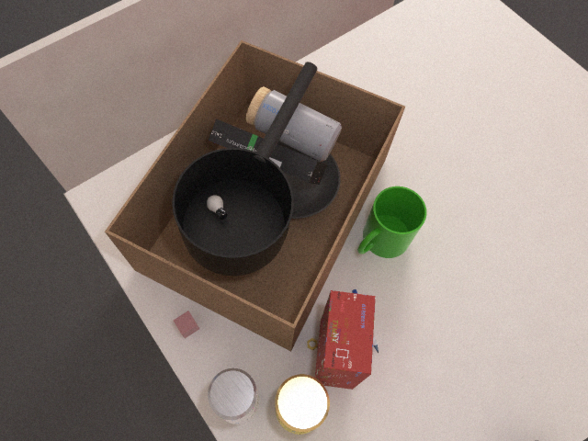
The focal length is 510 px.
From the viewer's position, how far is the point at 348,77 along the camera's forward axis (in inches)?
41.43

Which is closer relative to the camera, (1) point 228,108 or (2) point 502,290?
(2) point 502,290

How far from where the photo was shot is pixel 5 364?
1.66 m

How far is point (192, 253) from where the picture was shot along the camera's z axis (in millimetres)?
738

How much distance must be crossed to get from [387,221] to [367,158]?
0.444ft

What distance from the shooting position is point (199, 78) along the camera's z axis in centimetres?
118.7

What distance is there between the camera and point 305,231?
0.90m

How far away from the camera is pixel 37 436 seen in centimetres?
157.2

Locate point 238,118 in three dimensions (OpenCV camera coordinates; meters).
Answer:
(-0.110, -0.200, 0.997)

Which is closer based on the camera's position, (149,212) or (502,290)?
(149,212)

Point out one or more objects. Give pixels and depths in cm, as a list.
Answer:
- pot (243, 197): 81.3 cm
- jar (299, 128): 77.9 cm
- can (301, 403): 68.1 cm
- mug (395, 216): 91.6 cm

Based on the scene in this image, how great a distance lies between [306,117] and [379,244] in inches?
9.66

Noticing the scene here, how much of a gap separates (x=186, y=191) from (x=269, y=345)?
28.1 centimetres

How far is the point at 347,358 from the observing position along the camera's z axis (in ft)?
2.12

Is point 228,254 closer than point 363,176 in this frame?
Yes

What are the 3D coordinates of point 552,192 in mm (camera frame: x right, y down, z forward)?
(480, -52, 955)

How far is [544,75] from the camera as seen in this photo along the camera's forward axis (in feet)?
3.51

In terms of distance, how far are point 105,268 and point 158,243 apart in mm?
1032
